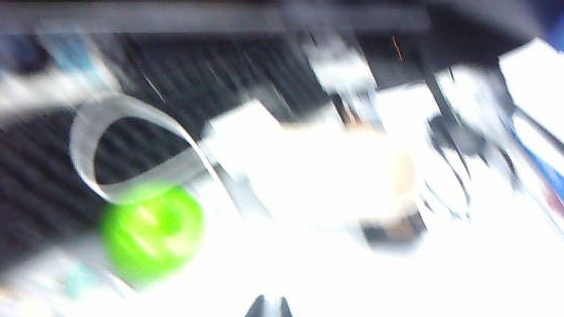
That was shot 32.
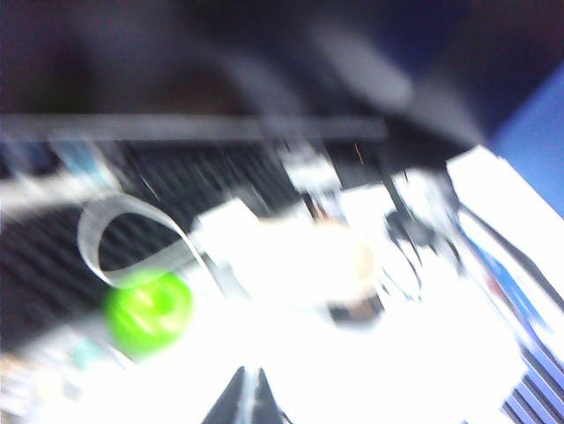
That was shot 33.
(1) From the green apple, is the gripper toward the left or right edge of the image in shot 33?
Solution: right
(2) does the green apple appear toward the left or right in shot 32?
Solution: left
